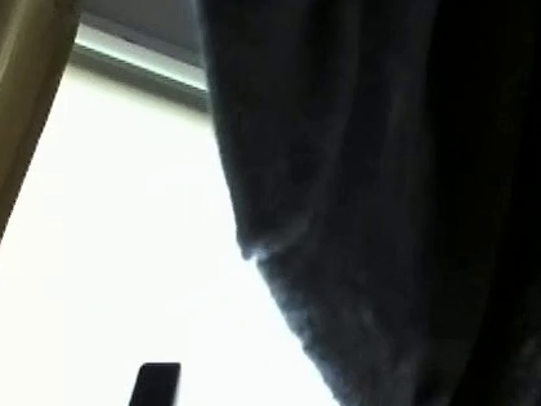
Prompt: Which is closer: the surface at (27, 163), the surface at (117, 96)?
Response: surface at (27, 163)

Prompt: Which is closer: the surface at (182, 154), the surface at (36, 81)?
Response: surface at (36, 81)

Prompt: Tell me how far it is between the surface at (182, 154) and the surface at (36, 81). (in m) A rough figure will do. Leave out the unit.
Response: 0.3

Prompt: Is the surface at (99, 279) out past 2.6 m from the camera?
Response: no

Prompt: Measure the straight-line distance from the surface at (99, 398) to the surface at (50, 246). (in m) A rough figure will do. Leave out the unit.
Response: 0.2

